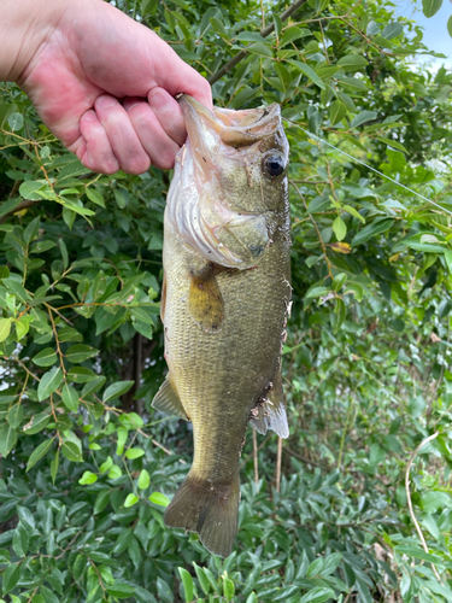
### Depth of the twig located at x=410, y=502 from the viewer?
The camera is 68.0 cm from the twig located at x=410, y=502.

